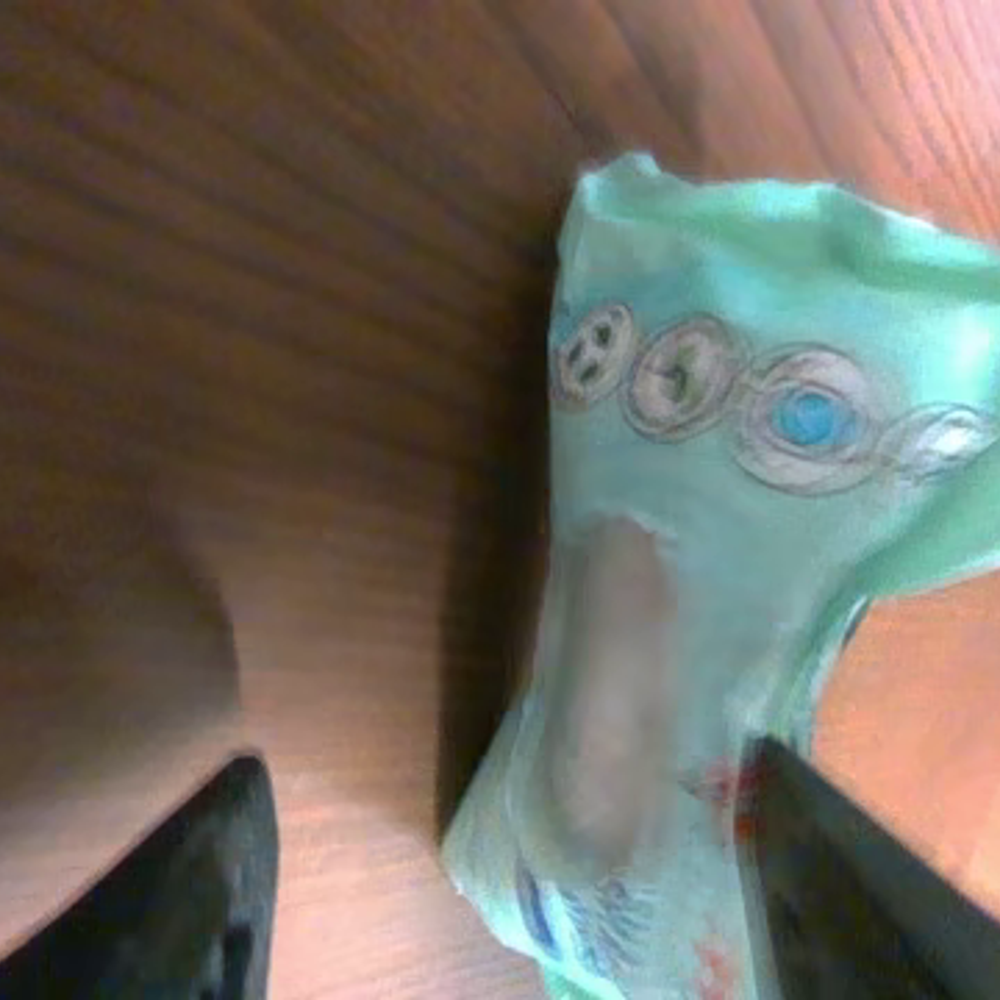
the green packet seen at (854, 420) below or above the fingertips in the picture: above
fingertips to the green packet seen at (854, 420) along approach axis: 2 cm
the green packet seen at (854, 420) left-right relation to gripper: right
